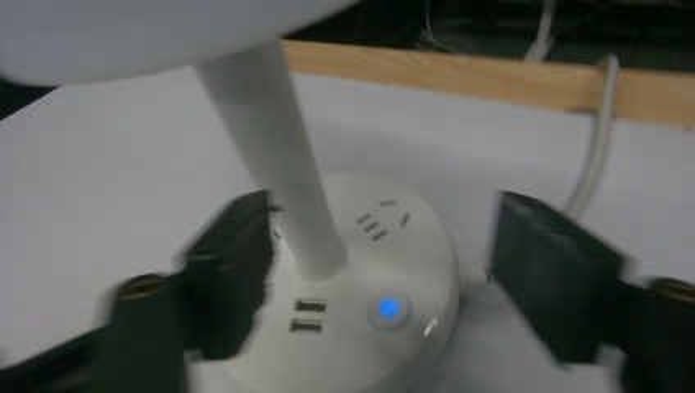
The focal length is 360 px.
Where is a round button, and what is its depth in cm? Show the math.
Position in the image: (389, 307)
Endpoints: (369, 311), (408, 311)
Size in the image = 408 - 369 = 39 px
Real size ≈ 1.5 cm
Depth = focal length × real size / size in the image = 360 × 1.5 / 39 = 13.8 cm
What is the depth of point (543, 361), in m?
0.143
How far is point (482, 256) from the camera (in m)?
0.180
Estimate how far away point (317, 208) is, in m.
0.129
